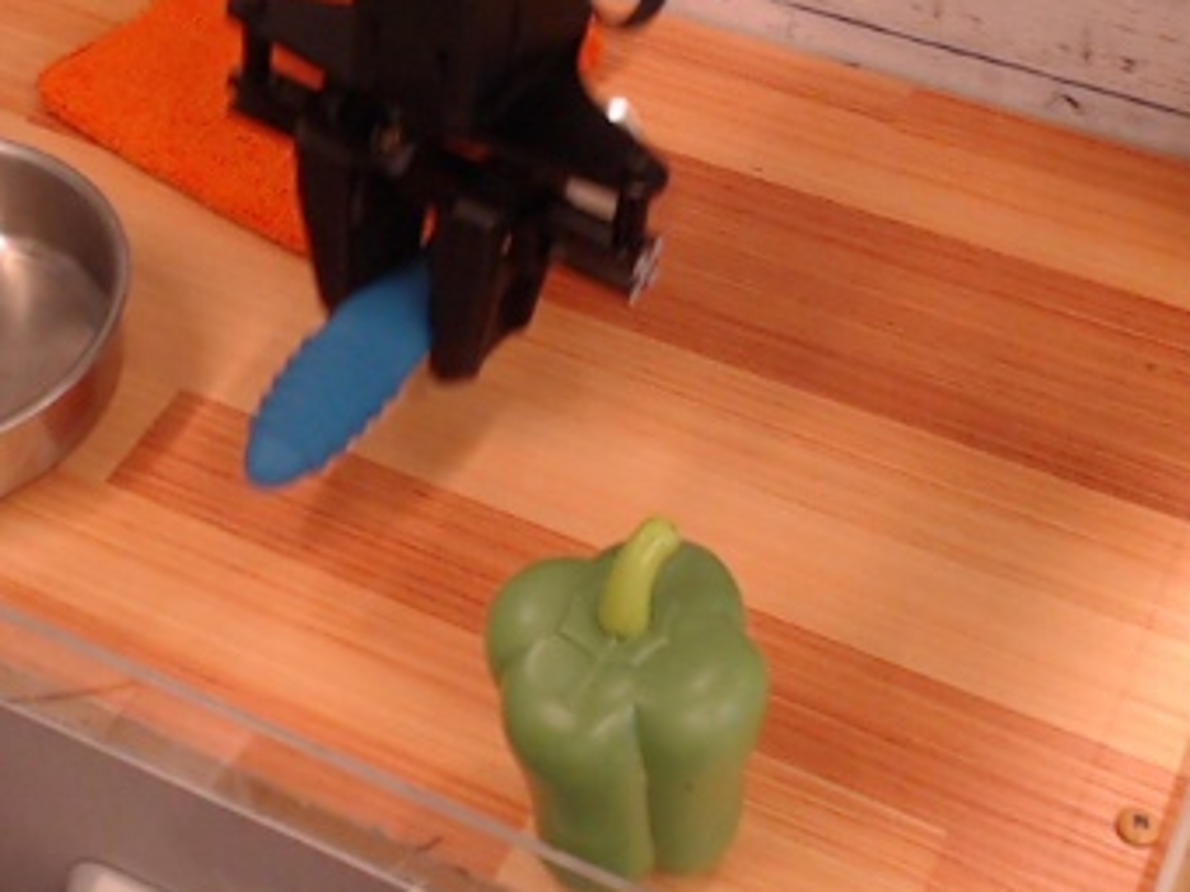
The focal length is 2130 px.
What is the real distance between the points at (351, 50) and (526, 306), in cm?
6.9
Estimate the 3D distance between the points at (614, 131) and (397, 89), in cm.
4.3
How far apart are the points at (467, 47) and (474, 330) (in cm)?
6.5
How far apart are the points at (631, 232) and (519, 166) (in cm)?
2.6
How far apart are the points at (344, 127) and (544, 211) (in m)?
0.046
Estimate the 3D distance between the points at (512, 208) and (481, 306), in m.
0.025
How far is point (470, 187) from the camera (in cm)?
42.3
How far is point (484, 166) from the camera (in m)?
0.428
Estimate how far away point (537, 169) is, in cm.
41.6
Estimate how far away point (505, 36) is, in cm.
40.6
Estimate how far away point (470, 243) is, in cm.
41.9
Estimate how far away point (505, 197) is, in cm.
41.5
